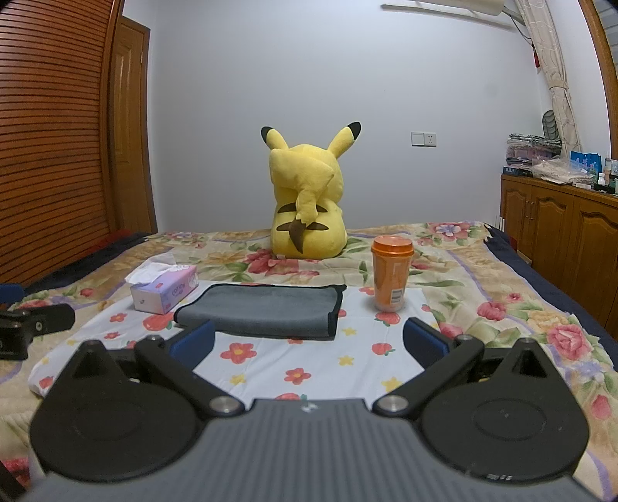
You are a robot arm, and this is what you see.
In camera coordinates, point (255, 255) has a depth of 0.94 m.
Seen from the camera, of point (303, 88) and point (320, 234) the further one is point (303, 88).
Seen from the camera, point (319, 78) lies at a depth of 1.58 m.
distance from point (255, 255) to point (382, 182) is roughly 1.14 m
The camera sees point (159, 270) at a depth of 0.58 m.
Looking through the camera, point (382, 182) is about 1.75 m away.
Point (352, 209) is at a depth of 1.84 m.
